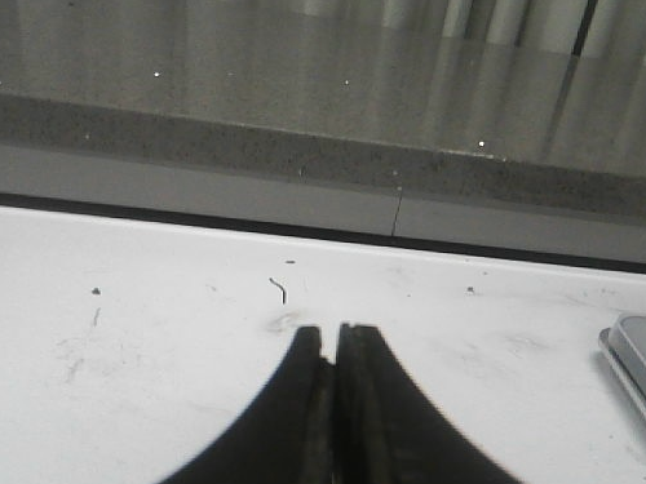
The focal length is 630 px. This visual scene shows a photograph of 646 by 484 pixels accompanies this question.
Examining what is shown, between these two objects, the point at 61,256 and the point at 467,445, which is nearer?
the point at 467,445

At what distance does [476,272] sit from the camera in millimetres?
534

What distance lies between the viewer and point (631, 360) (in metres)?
0.39

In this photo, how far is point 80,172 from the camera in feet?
1.71

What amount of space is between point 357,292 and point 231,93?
221mm

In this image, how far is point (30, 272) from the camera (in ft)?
1.46

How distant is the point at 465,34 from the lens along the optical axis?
1116 mm

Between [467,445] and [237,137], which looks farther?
[237,137]

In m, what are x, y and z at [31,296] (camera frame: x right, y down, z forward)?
(-0.189, 0.035, 0.420)

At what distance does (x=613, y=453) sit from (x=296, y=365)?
32.3cm

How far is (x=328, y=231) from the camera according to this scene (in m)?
0.56

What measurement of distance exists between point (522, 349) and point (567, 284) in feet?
0.41

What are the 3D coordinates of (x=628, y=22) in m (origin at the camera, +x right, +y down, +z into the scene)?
(0.543, -0.390, 1.110)

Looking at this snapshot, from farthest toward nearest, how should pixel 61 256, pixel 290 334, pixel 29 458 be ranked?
1. pixel 61 256
2. pixel 290 334
3. pixel 29 458

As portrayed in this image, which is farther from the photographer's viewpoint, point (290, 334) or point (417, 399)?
point (290, 334)

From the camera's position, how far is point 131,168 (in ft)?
1.71

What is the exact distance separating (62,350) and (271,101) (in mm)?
287

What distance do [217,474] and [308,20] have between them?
1019 millimetres

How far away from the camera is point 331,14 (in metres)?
1.09

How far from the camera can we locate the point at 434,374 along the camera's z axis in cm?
40.4

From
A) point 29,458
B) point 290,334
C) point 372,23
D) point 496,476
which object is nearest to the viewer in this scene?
point 496,476

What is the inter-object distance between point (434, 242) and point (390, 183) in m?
0.08

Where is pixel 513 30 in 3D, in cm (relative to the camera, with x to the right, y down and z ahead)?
(33.8, -37.5, 111.1)
